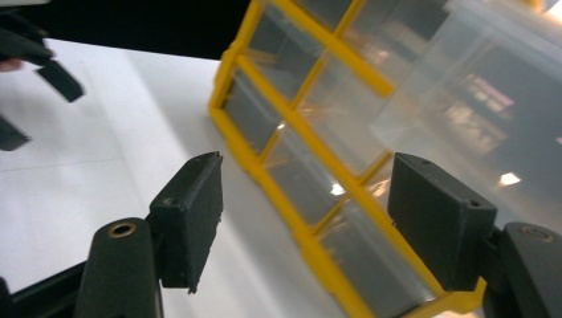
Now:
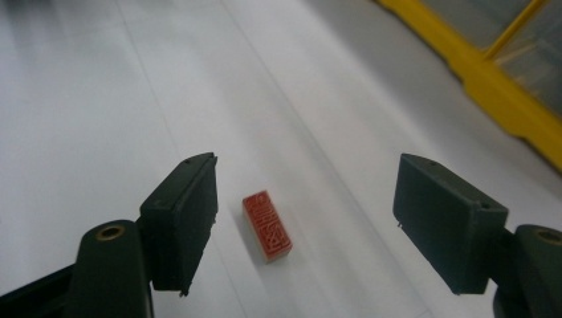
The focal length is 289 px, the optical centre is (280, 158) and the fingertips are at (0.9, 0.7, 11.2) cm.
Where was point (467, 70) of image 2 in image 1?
[301, 240]
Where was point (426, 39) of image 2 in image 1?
[278, 209]
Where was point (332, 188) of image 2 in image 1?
out of view
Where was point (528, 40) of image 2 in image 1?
[337, 222]
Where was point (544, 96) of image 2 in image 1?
[344, 263]
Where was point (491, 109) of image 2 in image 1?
[314, 270]
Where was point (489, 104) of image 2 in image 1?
[314, 266]
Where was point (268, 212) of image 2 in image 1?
out of view
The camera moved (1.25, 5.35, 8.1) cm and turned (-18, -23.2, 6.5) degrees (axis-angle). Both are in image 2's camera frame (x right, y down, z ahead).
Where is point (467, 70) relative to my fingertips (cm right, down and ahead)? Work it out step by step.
Match in image 1: (301, 240)
Lens distortion: small
With the camera's turn undone = (301, 240) rotated by (18, 23.2, -6.5) degrees = (432, 140)
Disparity in y = 140 − 70 = 70 px
Pixels from centre = 140 − 158 = -18 px
Depth = (focal length × move down − pixels from centre × move ahead) / disparity = (289 × 5.35 − (-18) × 8.1) / 70 = (1546.15 − (-145.8)) / 70 = 1691.95 / 70 = 24.2 cm
Right of the camera ≈ 15.8 cm
Down from the camera ≈ -7.4 cm
Offset = (right, down, depth) − fingertips = (15.8, -7.4, 24.2) − (0.9, 0.7, 11.2) = (14.9, -8.1, 13.0) cm
Between the fingers? no
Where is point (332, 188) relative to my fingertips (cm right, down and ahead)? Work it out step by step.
Match in image 1: out of view, so can't triangulate
Depth by eye ≈ 19.7 cm
Right of the camera = (x − centre x) × depth / focal length = (332 − 280) × 19.7 / 289 = 3.5 cm
Down from the camera = (y − centre y) × depth / focal length = (188 − 158) × 19.7 / 289 = 2.0 cm
Offset = (right, down, depth) − fingertips = (3.5, 2.0, 19.7) − (0.9, 0.7, 11.2) = (2.6, 1.3, 8.5) cm
Between the fingers? no
